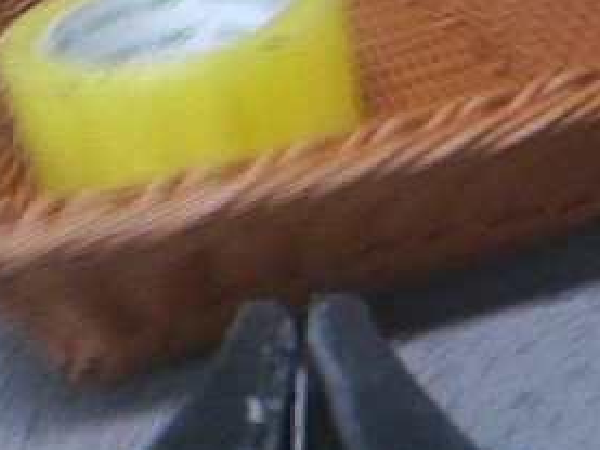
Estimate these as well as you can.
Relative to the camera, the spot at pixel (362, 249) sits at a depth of 0.279 metres.
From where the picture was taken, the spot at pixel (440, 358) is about 0.275 metres away.
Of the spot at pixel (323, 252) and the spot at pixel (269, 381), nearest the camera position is the spot at pixel (269, 381).
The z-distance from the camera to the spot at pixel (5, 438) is 0.273 metres.
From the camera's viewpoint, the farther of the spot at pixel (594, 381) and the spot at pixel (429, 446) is the spot at pixel (594, 381).
